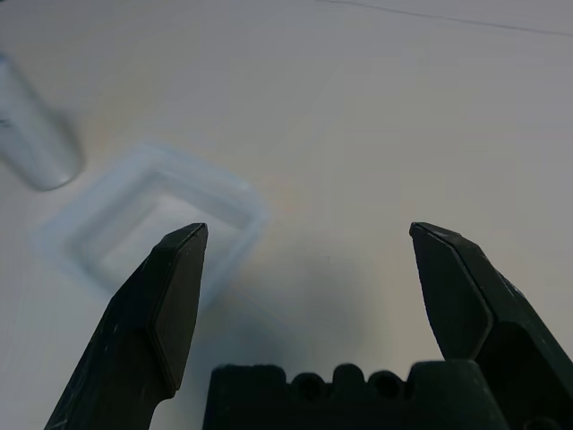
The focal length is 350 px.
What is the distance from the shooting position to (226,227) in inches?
10.34

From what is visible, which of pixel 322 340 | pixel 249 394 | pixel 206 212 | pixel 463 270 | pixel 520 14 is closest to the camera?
pixel 249 394

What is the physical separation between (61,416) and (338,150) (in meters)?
0.270

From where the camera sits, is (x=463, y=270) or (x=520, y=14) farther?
(x=520, y=14)

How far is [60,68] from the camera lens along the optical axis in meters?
0.487

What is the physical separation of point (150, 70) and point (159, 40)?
0.086 m

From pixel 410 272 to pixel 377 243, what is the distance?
2.9 cm

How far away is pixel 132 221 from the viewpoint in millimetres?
278

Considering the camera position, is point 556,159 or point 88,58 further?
point 88,58

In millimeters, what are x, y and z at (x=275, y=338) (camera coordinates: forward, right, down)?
(205, -3, 72)

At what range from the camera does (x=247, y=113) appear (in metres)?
0.353

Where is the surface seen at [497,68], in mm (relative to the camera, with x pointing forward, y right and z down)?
(348, 216, -146)

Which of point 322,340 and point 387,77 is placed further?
point 387,77

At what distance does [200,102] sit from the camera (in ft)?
1.238

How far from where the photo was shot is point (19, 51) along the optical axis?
1.793 feet

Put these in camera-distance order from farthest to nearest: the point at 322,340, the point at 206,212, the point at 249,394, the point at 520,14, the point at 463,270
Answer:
the point at 520,14 > the point at 206,212 > the point at 322,340 > the point at 463,270 > the point at 249,394

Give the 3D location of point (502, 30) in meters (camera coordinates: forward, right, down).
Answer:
(0.391, 0.249, -0.206)

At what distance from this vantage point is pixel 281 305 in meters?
0.217

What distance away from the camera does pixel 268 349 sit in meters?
0.201

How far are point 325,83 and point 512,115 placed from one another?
176mm

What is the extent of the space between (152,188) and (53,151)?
0.286ft

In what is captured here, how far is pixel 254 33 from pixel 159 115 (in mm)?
194

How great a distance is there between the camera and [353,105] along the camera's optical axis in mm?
339
